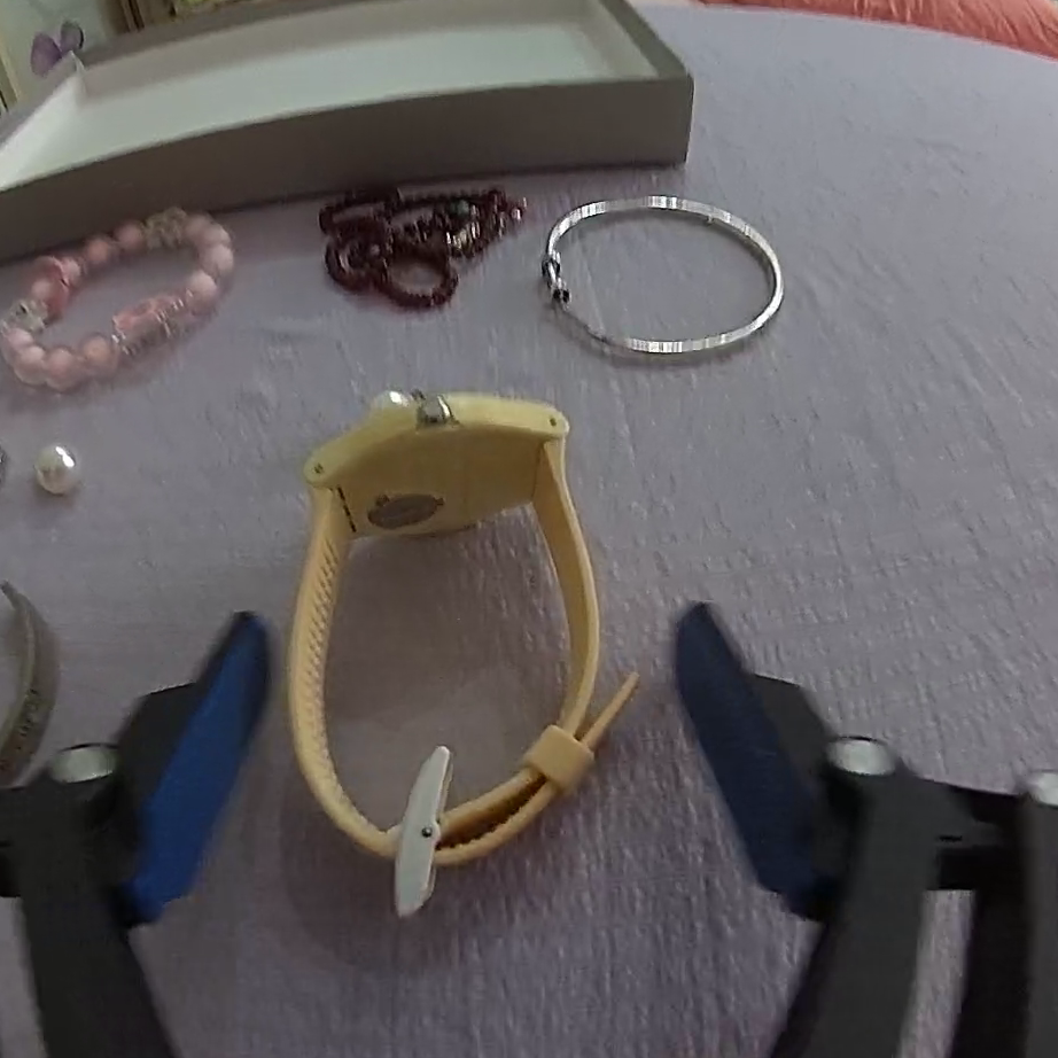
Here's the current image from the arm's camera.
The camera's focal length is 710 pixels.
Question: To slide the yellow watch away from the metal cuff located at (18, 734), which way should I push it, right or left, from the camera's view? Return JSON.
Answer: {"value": "right"}

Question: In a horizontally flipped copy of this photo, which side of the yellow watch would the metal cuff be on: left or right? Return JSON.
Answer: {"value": "right"}

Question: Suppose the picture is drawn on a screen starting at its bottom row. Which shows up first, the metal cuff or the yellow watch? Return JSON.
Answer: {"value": "the metal cuff"}

